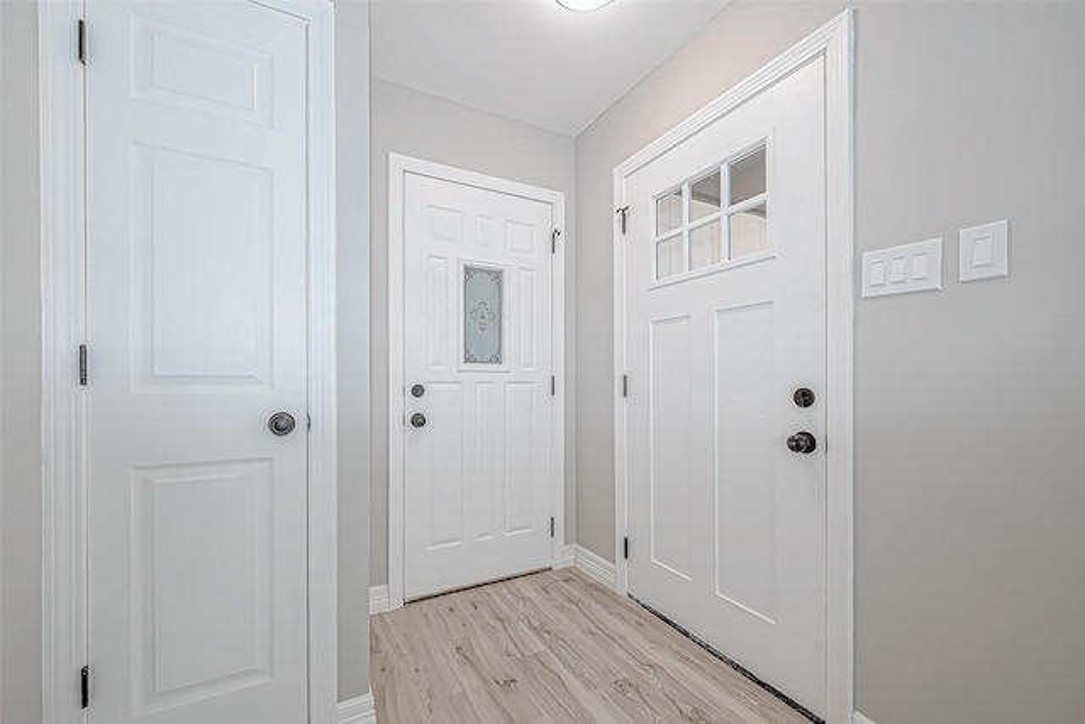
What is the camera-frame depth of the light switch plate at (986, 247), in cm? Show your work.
Edges: (983, 224), (983, 279)
Actual span across the view ≈ 12.8 cm
Apparent span = 279 - 224 = 55 px
Focal length ≈ 460 px
Depth = focal length * actual span / apparent span = 460 * 12.8 / 55 = 107.1 cm
